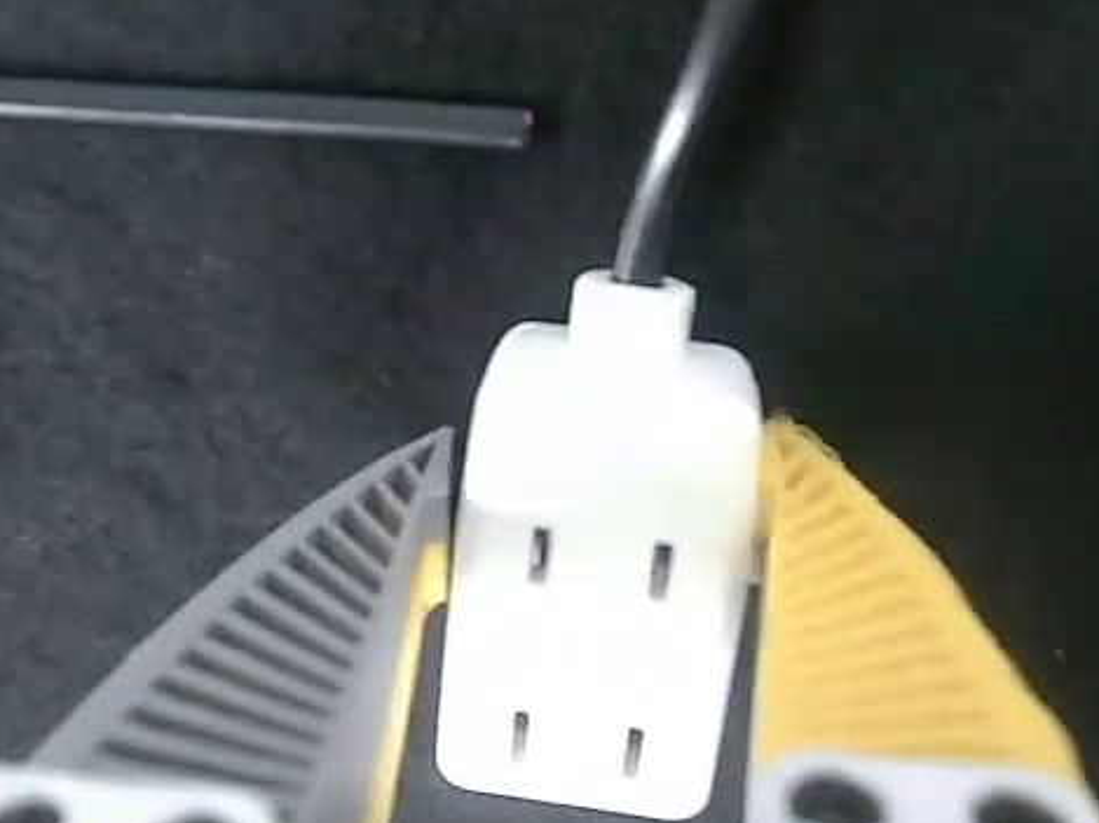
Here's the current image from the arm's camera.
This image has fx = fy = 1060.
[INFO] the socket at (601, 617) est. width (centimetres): 3.0
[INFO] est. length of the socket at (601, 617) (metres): 0.055
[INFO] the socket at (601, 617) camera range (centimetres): 10.7
